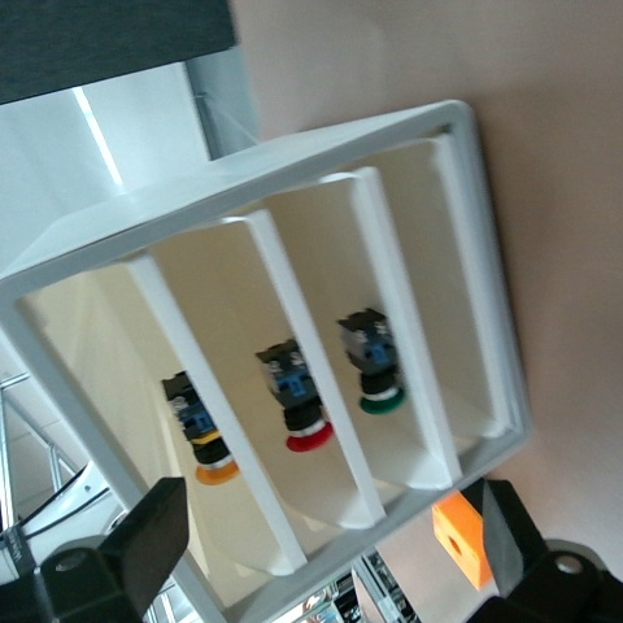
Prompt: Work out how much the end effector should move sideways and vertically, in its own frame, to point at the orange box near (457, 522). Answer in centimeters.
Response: right: 10.2 cm / down: 17.8 cm

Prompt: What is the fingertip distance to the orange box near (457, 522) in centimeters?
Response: 39.2 cm

